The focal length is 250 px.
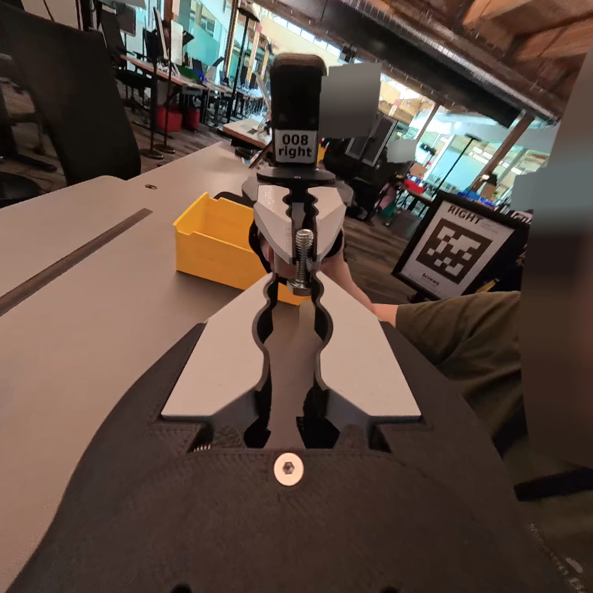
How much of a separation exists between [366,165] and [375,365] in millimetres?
2213

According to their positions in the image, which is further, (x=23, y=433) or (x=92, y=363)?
(x=92, y=363)

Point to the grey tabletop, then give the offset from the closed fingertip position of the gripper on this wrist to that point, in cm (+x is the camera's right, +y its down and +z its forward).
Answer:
[96,288], offset (-31.9, 0.2, 24.5)

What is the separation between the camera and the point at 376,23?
4566 mm

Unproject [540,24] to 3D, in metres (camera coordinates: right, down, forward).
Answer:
(3.897, -4.341, 3.971)

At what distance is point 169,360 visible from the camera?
0.08 metres

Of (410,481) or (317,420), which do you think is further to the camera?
(317,420)

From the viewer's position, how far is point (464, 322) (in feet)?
1.26

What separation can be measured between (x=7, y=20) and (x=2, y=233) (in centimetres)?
54.3

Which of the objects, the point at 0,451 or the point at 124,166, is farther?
the point at 124,166

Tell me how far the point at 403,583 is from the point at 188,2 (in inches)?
301.84

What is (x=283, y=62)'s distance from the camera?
187mm

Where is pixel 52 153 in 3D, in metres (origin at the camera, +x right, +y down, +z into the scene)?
(-2.088, -1.226, 2.131)

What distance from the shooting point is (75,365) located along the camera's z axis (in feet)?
0.99

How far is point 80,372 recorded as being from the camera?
298mm

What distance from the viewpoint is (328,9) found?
14.675 feet

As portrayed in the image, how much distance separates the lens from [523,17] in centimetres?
396.9

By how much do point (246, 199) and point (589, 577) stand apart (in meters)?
0.44
